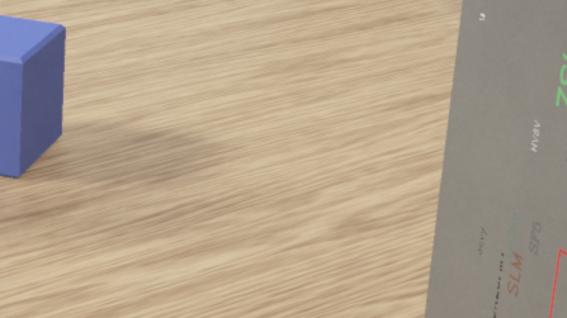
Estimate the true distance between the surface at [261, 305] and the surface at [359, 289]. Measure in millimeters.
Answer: 33
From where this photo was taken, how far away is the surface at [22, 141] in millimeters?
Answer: 613
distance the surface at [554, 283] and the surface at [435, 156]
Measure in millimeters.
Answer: 278
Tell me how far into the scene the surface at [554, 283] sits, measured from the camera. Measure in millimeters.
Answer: 391
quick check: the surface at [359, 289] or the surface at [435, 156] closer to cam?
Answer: surface at [359, 289]
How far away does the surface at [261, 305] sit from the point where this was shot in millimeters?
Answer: 545
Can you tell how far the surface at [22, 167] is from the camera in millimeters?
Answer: 618
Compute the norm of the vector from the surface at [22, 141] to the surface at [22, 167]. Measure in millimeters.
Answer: 10
